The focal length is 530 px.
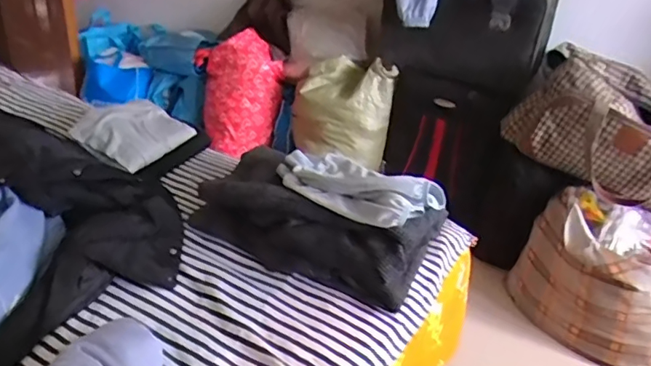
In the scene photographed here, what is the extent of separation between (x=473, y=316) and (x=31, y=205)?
1.166 m

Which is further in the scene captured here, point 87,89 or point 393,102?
point 87,89

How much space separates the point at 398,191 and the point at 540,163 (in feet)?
2.785

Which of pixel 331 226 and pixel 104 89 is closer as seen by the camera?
pixel 331 226

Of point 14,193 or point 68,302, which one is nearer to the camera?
point 68,302

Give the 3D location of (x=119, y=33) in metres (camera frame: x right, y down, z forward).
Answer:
(-0.880, -0.637, 2.266)

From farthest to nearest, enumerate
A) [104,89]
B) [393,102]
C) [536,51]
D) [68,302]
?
[104,89] > [393,102] > [536,51] > [68,302]

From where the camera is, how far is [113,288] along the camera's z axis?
31.83 inches

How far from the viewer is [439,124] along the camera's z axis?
1.710 m

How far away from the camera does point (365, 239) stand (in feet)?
2.596

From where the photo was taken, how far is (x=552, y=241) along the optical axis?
4.668 feet

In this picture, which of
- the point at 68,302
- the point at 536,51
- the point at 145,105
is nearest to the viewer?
the point at 68,302

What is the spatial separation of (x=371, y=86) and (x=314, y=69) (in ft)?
0.697

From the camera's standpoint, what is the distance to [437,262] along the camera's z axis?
0.931 metres

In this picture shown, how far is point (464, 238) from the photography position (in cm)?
103.5

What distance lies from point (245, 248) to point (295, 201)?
130 millimetres

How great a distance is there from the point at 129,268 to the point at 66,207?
0.182 meters

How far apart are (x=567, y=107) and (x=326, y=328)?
0.962 meters

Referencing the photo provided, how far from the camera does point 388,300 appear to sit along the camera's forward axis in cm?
80.2

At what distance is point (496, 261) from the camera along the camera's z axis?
1785 mm

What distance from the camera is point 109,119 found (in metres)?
1.084

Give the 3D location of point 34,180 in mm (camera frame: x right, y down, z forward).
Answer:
(-476, -4, 869)

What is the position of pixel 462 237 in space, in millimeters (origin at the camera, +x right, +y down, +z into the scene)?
(265, 106, 1031)
